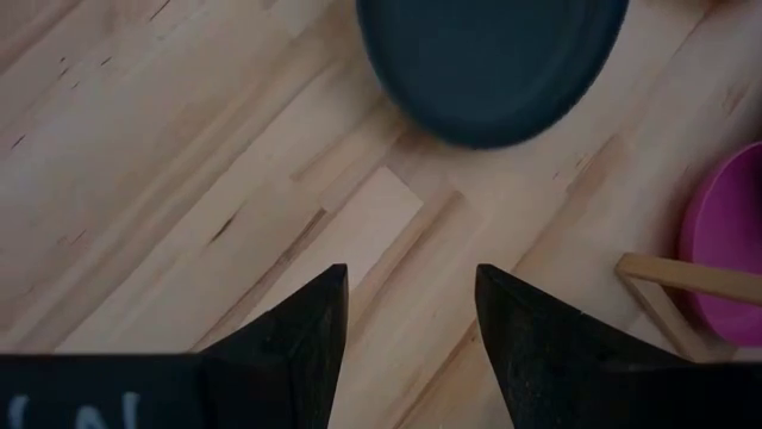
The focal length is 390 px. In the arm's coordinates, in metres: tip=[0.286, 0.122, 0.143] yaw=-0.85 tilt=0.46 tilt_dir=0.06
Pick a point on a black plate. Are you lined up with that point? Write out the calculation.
Black plate: at (488, 64)
Going straight down, the gripper lands at: (330, 249)
Error right in the image ≈ 0.104 m
Error up in the image ≈ 0.127 m
Image right, in the arm's axes = (cos(yaw), sin(yaw)) = (cos(-0.85), sin(-0.85)) = (0.660, -0.751)
Image up, in the arm's axes = (-sin(yaw), cos(yaw)) = (0.751, 0.660)
Move = error right × image right + error up × image up = 0.104 × (0.660, -0.751) + 0.127 × (0.751, 0.660) = (0.164, 0.006) m
Goal = tip + move = (0.286, 0.122) + (0.164, 0.006) = (0.450, 0.128) m
Distance to move = √(0.164² + 0.006²) = 0.164 m
Lined up (within 0.02 m)? 0.164 ≥ 0.02, so no
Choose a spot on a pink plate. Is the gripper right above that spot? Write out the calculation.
Pink plate: at (720, 234)
Going straight down, the gripper lands at: (330, 249)
Error right in the image ≈ 0.383 m
Error up in the image ≈ 0.006 m
Image right, in the arm's axes = (cos(yaw), sin(yaw)) = (cos(-0.85), sin(-0.85)) = (0.660, -0.751)
Image up, in the arm's axes = (-sin(yaw), cos(yaw)) = (0.751, 0.660)
Move = error right × image right + error up × image up = 0.383 × (0.660, -0.751) + 0.006 × (0.751, 0.660) = (0.257, -0.284) m
Goal = tip + move = (0.286, 0.122) + (0.257, -0.284) = (0.543, -0.162) m
Distance to move = √(0.257² + (-0.284)²) = 0.383 m
Lined up (within 0.02 m)? 0.383 ≥ 0.02, so no
